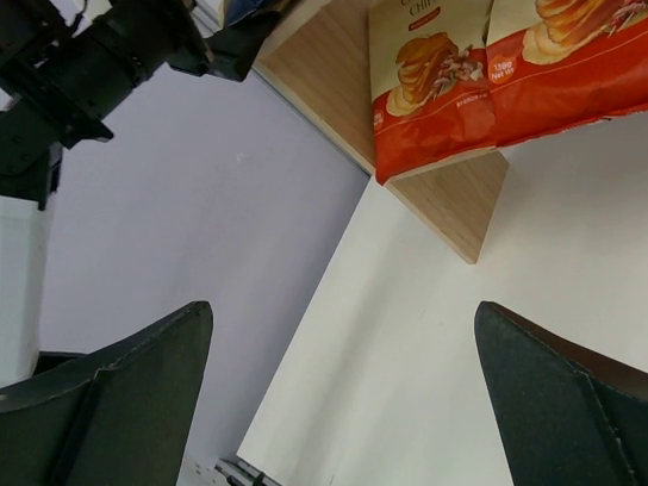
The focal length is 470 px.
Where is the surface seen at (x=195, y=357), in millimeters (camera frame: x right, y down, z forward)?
(-37, 33, 137)

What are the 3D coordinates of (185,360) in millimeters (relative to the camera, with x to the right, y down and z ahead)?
(-38, 32, 128)

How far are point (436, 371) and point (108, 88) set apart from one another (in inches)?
19.84

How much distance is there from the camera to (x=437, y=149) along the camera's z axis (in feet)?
1.62

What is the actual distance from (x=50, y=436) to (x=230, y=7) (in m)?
0.49

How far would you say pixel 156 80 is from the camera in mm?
887

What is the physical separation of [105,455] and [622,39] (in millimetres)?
393

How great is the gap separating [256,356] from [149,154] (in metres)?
0.45

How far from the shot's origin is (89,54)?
368 millimetres

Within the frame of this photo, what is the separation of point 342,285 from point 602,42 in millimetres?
657

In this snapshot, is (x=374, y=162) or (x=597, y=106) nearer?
(x=597, y=106)

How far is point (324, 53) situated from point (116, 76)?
263 mm

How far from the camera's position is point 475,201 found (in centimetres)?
69.8

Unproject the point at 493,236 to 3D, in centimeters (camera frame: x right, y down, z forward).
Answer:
(25.5, -1.0, 69.0)

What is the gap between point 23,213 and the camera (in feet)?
1.24

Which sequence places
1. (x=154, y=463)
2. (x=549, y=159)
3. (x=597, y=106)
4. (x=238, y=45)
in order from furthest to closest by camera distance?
1. (x=549, y=159)
2. (x=238, y=45)
3. (x=597, y=106)
4. (x=154, y=463)

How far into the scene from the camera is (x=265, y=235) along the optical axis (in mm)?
994

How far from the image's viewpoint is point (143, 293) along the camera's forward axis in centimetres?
84.8

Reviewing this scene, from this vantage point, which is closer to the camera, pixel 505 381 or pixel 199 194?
pixel 505 381

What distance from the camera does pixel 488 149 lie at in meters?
0.45

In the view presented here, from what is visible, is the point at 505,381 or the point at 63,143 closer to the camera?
the point at 505,381

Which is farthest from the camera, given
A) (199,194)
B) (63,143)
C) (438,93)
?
(199,194)

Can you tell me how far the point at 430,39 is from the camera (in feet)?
1.71
